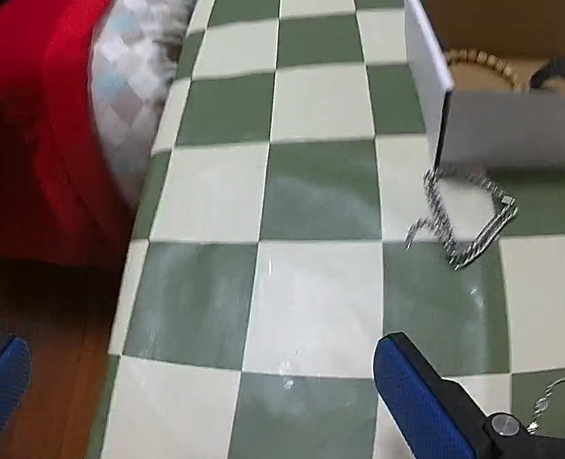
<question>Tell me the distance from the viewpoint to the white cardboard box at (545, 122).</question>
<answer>211 mm.</answer>
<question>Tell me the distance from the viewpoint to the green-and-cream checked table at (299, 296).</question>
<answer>239 mm.</answer>
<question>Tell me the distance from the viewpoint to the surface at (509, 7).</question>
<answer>261 mm.</answer>
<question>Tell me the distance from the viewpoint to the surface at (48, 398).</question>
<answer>663 mm.</answer>
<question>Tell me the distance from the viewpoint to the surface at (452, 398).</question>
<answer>83 mm.</answer>
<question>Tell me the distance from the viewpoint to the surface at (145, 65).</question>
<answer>379 mm.</answer>
